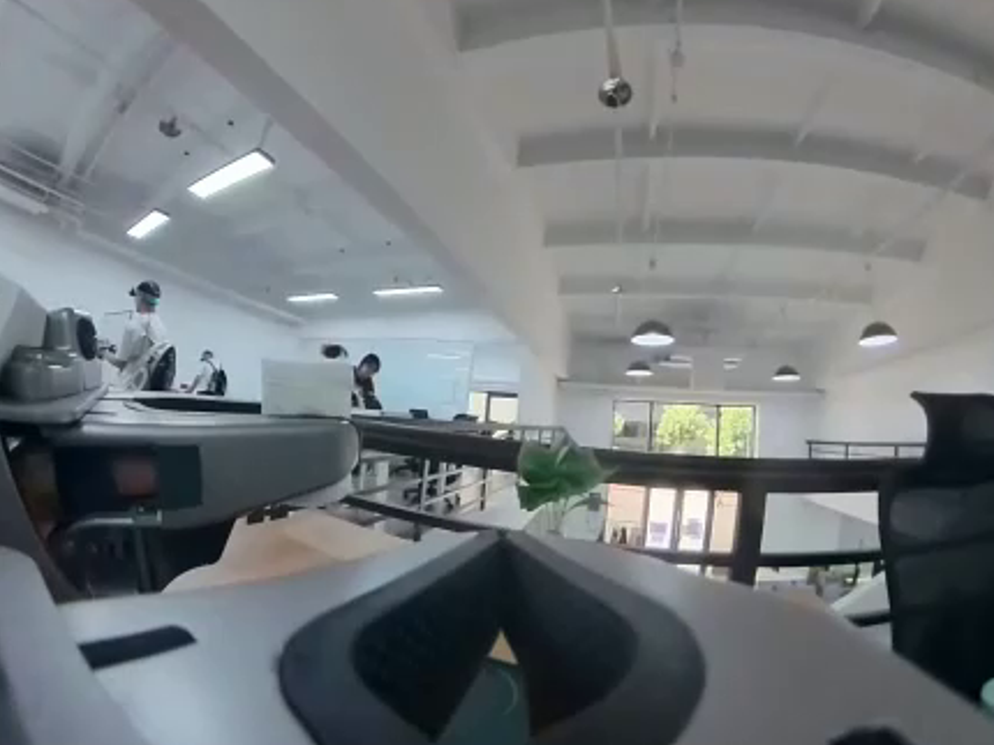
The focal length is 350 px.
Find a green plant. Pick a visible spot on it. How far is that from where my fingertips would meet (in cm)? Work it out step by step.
Where the fingertips would meet: at (478, 528), depth ≈ 10.7 cm
Green plant: at (565, 470), depth ≈ 49.2 cm
Forward = object depth − fingertip depth = 49.2 − 10.7 = 38.5 cm
Right of the fingertips ≈ 10.2 cm
Down from the fingertips ≈ 10.3 cm
Straight-line distance = √(forward² + right² + down²) = √(38.5² + 10.2² + 10.3²) = 41.1 cm
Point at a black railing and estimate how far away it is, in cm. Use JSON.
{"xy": [770, 466], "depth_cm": 65.5}
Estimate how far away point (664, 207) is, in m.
3.711
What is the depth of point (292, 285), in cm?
621.0
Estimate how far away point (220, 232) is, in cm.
474.6
